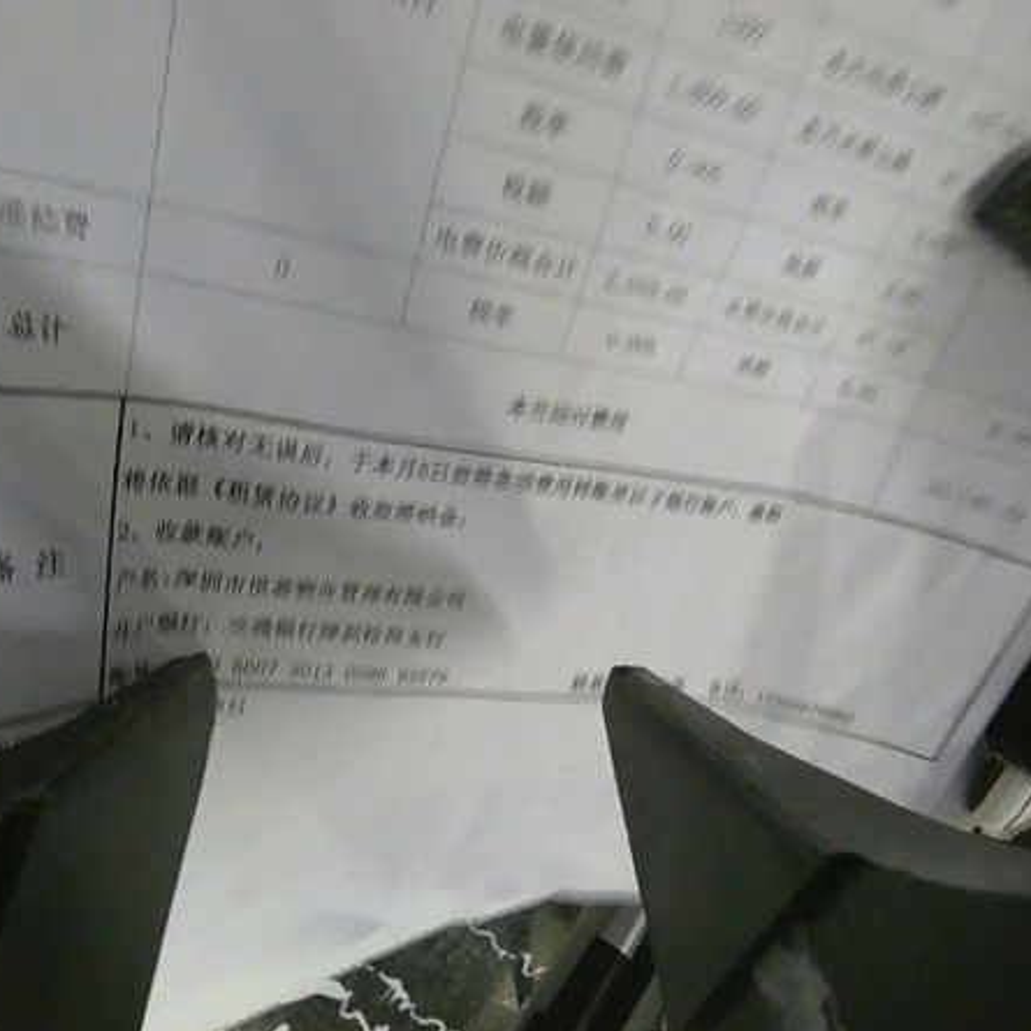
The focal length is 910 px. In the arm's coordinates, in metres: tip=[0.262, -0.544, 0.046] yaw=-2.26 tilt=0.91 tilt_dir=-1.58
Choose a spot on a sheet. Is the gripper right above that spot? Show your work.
Sheet: at (434, 360)
Spot straight below the gripper: (342, 653)
Offset right in the image ≈ 0.011 m
Offset up in the image ≈ 0.051 m
Image right, in the arm's axes = (cos(yaw), sin(yaw)) = (cos(-2.26), sin(-2.26)) = (-0.636, -0.772)
Image up, in the arm's axes = (-sin(yaw), cos(yaw)) = (0.772, -0.636)
Move = offset right * image right + offset up * image up = 0.011 * (-0.636, -0.772) + 0.051 * (0.772, -0.636) = (0.032, -0.041) m
Target = tip + move = (0.262, -0.544) + (0.032, -0.041) = (0.294, -0.585) m
Length of the move = sqrt(0.032^2 + (-0.041)^2) = 0.052 m
Lined up (within 0.02 m)? 0.052 >= 0.02, so no
